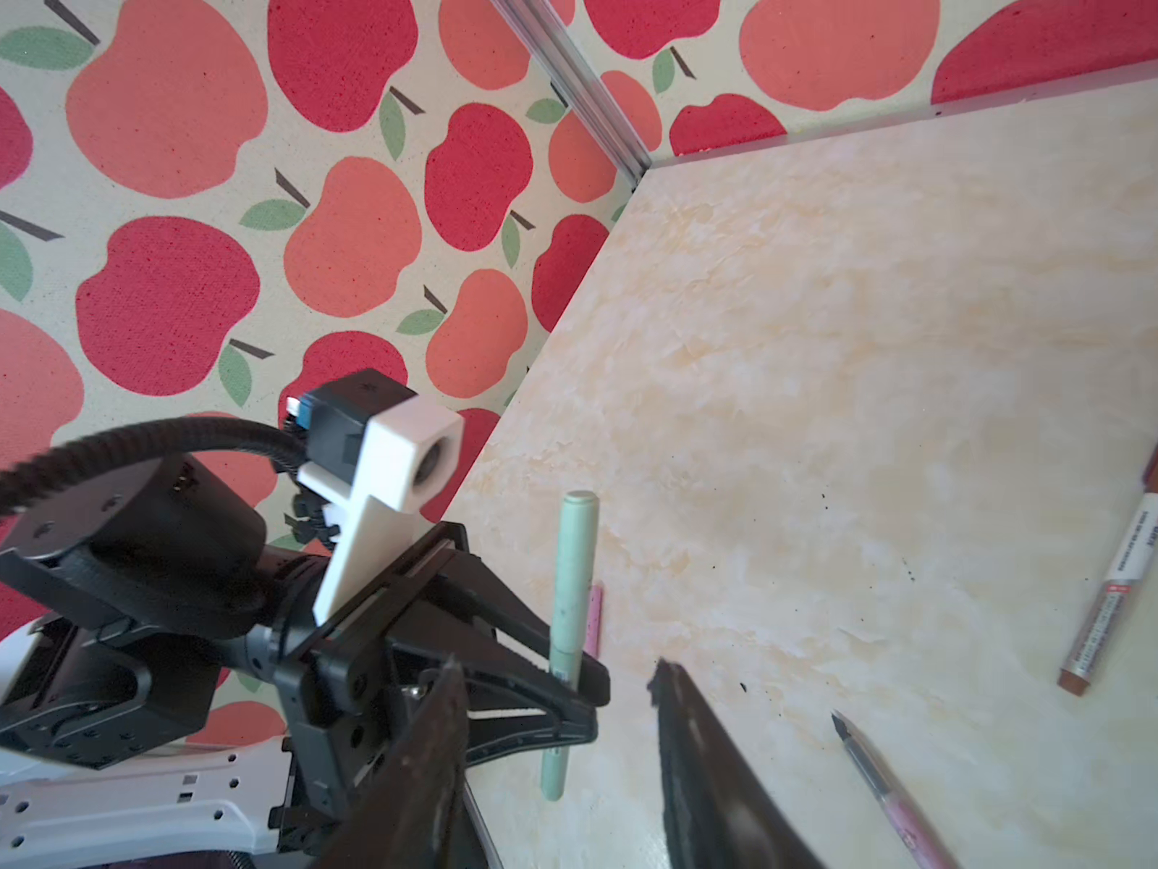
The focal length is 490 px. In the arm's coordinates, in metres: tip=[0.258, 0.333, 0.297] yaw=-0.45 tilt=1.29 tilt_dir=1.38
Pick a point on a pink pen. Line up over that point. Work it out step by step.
Pink pen: at (916, 834)
Going straight down, the gripper lands at: (909, 800)
Error right in the image ≈ -0.002 m
Error up in the image ≈ -0.013 m
Image right, in the arm's axes = (cos(yaw), sin(yaw)) = (cos(-0.45), sin(-0.45)) = (0.900, -0.435)
Image up, in the arm's axes = (-sin(yaw), cos(yaw)) = (0.435, 0.900)
Move = error right * image right + error up * image up = -0.002 * (0.900, -0.435) + (-0.013) * (0.435, 0.900) = (-0.007, -0.011) m
New position = tip + move = (0.258, 0.333) + (-0.007, -0.011) = (0.251, 0.322) m
Distance to move = sqrt((-0.007)^2 + (-0.011)^2) = 0.013 m
Lined up already (within 0.02 m)? 0.013 < 0.02, so yes
